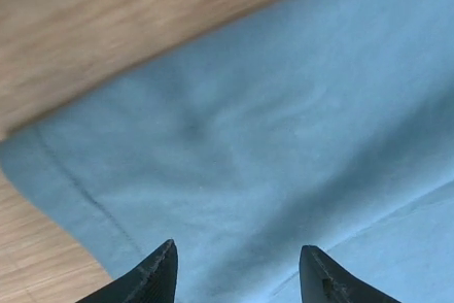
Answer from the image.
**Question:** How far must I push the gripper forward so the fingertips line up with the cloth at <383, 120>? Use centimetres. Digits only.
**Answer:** 5.8

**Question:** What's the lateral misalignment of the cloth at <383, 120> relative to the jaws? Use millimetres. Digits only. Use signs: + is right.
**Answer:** 62

